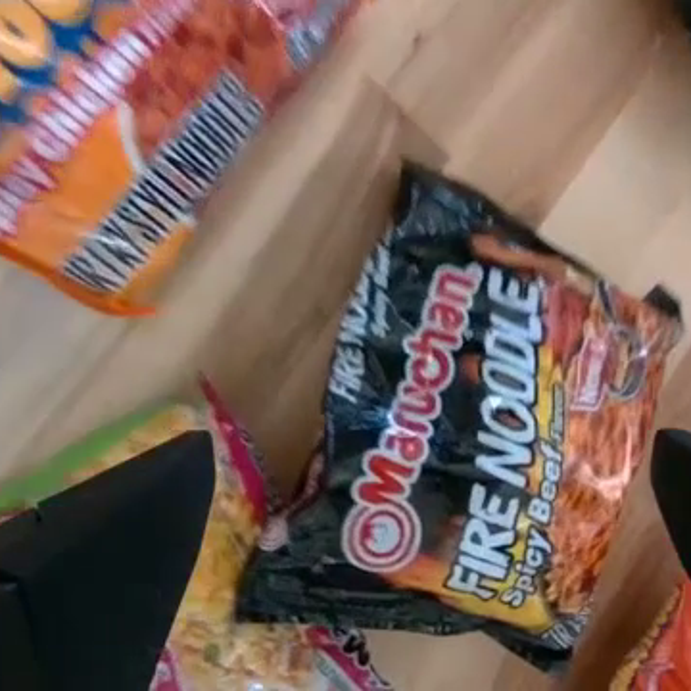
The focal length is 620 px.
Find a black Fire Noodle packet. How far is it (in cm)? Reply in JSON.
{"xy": [476, 452], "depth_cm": 18.0}
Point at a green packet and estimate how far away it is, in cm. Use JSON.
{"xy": [225, 599], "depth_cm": 16.9}
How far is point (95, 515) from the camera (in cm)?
7.3
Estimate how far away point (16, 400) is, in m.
0.182
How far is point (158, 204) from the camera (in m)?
0.156
